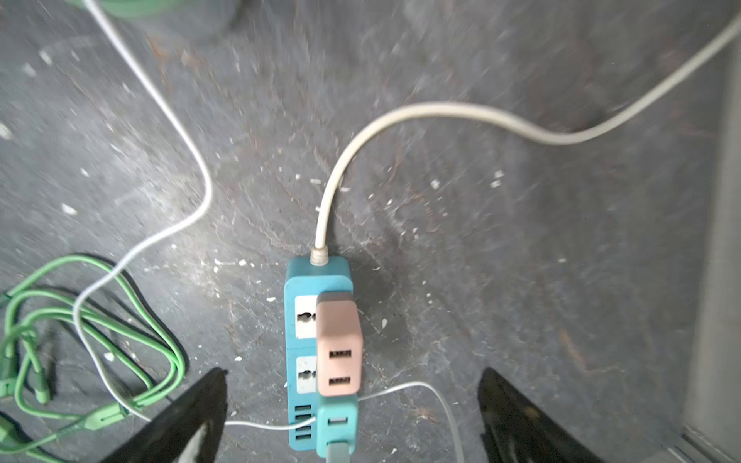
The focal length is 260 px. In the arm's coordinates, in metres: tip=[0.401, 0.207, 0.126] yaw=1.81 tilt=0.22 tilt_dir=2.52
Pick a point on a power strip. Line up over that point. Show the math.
Power strip: pixel (317, 272)
Spot straight below the gripper: (333, 249)
Offset right in the picture ~ -0.014 m
Offset up in the picture ~ -0.005 m
Picture right, in the arm's axes = (cos(yaw), sin(yaw)) = (cos(1.81), sin(1.81)) = (-0.237, 0.972)
Picture up, in the arm's axes = (-sin(yaw), cos(yaw)) = (-0.972, -0.237)
Move = offset right * picture right + offset up * picture up = -0.014 * (-0.237, 0.972) + (-0.005) * (-0.972, -0.237) = (0.008, -0.012) m
Target = tip + move = (0.401, 0.207) + (0.008, -0.012) = (0.409, 0.195) m
Distance to move = sqrt(0.008**2 + (-0.012)**2) = 0.014 m
Lined up before the move (within 0.02 m)? 0.014 < 0.02, so yes
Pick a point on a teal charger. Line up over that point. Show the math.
Teal charger: pixel (336, 425)
Spot straight below the gripper: (333, 249)
Offset right in the picture ~ -0.005 m
Offset up in the picture ~ -0.079 m
Picture right, in the arm's axes = (cos(yaw), sin(yaw)) = (cos(1.81), sin(1.81)) = (-0.237, 0.972)
Picture up, in the arm's axes = (-sin(yaw), cos(yaw)) = (-0.972, -0.237)
Move = offset right * picture right + offset up * picture up = -0.005 * (-0.237, 0.972) + (-0.079) * (-0.972, -0.237) = (0.078, 0.014) m
Target = tip + move = (0.401, 0.207) + (0.078, 0.014) = (0.479, 0.221) m
Distance to move = sqrt(0.078**2 + 0.014**2) = 0.079 m
Lined up before the move (within 0.02 m)? 0.079 >= 0.02, so no
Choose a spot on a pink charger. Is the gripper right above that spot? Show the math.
Pink charger: pixel (338, 345)
Spot straight below the gripper: (333, 249)
Offset right in the picture ~ -0.004 m
Offset up in the picture ~ -0.023 m
Picture right, in the arm's axes = (cos(yaw), sin(yaw)) = (cos(1.81), sin(1.81)) = (-0.237, 0.972)
Picture up, in the arm's axes = (-sin(yaw), cos(yaw)) = (-0.972, -0.237)
Move = offset right * picture right + offset up * picture up = -0.004 * (-0.237, 0.972) + (-0.023) * (-0.972, -0.237) = (0.023, 0.002) m
Target = tip + move = (0.401, 0.207) + (0.023, 0.002) = (0.424, 0.209) m
Distance to move = sqrt(0.023**2 + 0.002**2) = 0.023 m
Lined up (within 0.02 m)? 0.023 >= 0.02, so no
